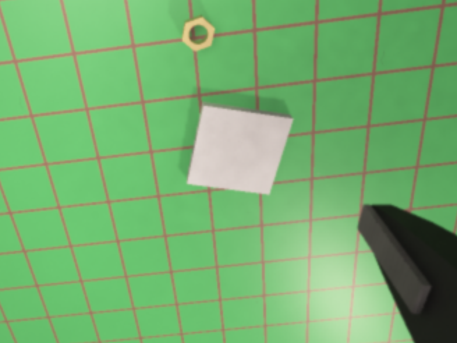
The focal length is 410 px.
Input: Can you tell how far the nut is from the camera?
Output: 271mm
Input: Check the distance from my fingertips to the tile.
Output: 213mm
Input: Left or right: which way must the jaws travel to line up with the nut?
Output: right
